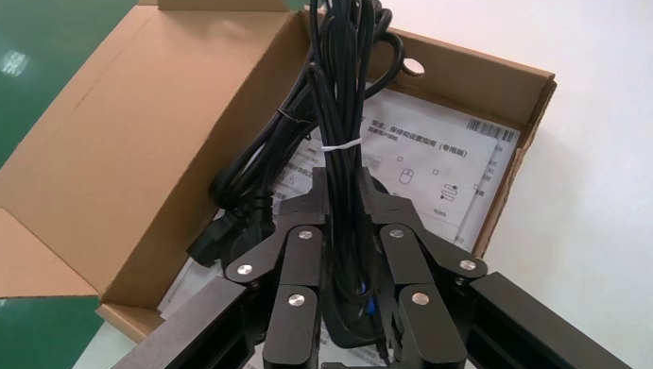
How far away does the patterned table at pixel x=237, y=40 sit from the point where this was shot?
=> I can't find the patterned table in this picture.
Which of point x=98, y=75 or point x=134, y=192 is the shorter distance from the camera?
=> Point x=134, y=192.
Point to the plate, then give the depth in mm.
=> I don't see any plate in this image.
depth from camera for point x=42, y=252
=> 272 millimetres.
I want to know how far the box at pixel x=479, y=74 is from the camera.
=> 265 millimetres.
